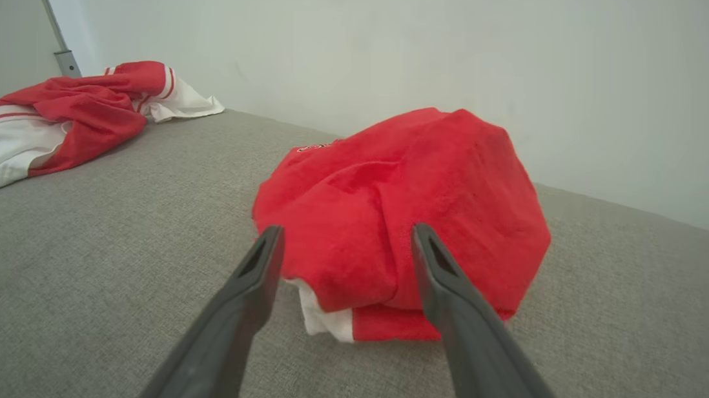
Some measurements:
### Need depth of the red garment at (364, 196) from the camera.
0.161 m

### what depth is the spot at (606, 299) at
0.188 m

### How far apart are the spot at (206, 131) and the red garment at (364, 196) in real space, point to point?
0.323 m

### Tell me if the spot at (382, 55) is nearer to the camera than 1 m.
yep

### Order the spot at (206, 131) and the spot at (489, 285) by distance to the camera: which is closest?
the spot at (489, 285)

